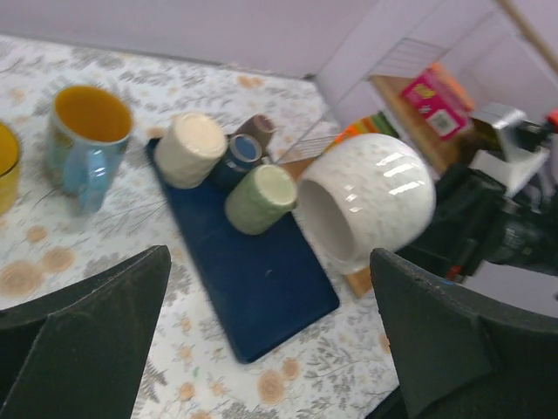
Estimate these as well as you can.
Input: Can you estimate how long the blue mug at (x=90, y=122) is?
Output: 5 inches.
